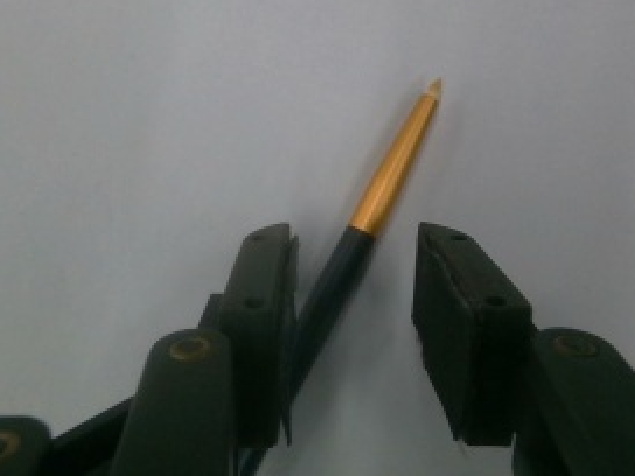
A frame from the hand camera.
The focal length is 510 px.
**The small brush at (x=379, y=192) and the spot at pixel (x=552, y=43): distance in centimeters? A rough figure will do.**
6 centimeters.

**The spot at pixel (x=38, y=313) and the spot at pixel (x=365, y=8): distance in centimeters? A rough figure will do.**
11 centimeters.

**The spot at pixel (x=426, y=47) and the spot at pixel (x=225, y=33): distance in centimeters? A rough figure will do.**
5 centimeters.

